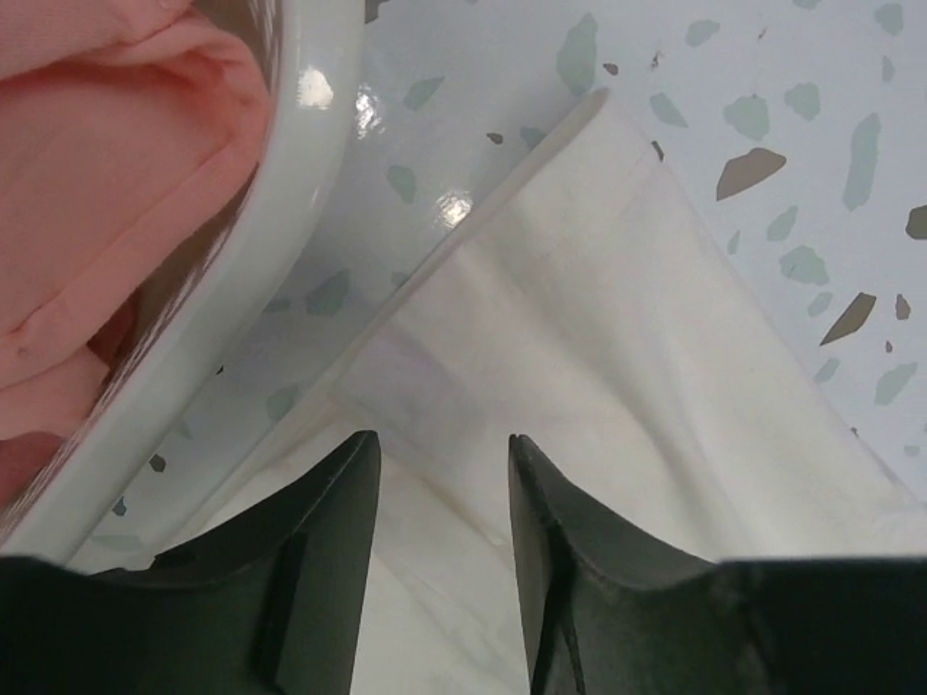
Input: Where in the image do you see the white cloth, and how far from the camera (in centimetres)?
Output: x=638, y=333, 18.8 centimeters
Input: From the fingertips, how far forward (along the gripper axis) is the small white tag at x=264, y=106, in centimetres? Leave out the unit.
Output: small white tag not visible
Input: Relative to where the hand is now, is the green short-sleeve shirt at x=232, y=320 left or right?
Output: not visible
